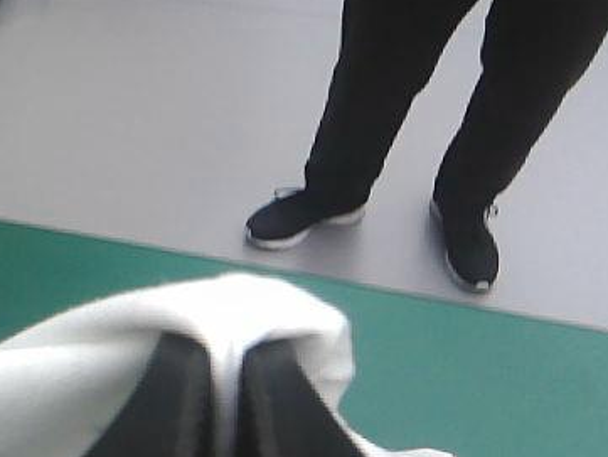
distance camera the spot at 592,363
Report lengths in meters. 0.679 m.
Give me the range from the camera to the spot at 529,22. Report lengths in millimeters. 1249 mm.
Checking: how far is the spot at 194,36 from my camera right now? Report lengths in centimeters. 226.3 cm.
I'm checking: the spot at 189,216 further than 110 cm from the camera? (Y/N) Y.
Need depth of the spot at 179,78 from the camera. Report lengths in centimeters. 213.2 cm.
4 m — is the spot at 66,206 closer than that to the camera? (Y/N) Y.
